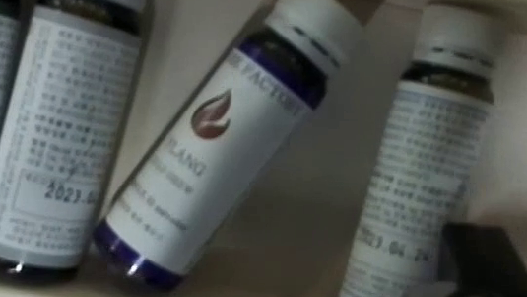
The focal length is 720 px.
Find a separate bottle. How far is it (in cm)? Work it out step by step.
Pixel: (428, 149)
Endpoints: (380, 148), (469, 173)
Apparent size = sqrt((469 - 380)^2 + (173 - 148)^2) = 92 px
Actual size ≈ 2.1 cm
Depth = focal length * actual size / apparent size = 720 * 2.1 / 92 = 16.4 cm
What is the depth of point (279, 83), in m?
0.16
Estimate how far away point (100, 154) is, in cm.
16.1
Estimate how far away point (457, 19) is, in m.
0.16
